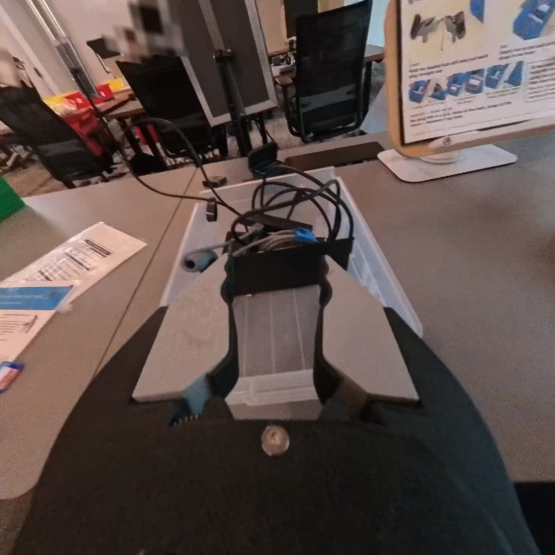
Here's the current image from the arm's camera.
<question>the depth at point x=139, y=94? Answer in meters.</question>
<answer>1.697</answer>
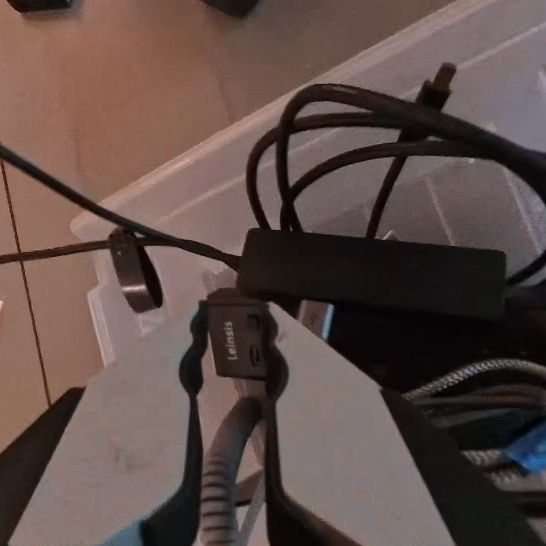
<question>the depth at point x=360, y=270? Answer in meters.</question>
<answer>0.191</answer>
